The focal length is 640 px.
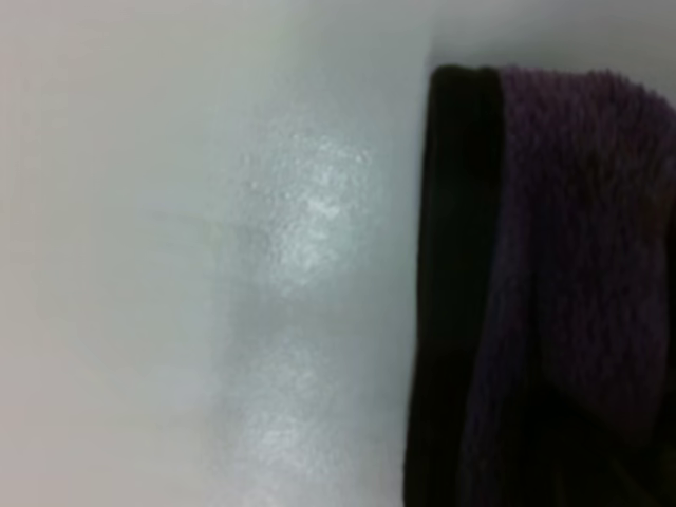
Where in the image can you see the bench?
(189, 255)

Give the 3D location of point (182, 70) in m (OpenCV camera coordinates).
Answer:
(-0.026, -0.033, 0.112)

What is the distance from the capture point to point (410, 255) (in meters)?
0.119

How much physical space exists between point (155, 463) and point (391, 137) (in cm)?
8.0

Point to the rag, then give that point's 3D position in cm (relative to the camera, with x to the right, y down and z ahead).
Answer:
[550,295], at (3.4, 0.6, 9.9)

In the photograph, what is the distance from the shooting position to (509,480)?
10.3 cm

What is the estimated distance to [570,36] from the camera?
0.110 meters

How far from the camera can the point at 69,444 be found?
13.0 cm

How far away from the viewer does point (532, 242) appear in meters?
0.098

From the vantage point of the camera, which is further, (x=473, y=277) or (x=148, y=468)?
(x=148, y=468)

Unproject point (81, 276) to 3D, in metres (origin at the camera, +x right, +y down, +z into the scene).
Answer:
(-0.047, 0.003, 0.121)

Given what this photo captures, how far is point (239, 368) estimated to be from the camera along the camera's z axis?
0.125 meters

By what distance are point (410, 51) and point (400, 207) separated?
0.027m

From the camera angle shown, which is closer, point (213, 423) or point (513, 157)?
point (513, 157)

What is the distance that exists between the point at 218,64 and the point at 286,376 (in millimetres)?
59

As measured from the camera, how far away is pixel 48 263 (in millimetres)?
121

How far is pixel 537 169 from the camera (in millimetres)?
96
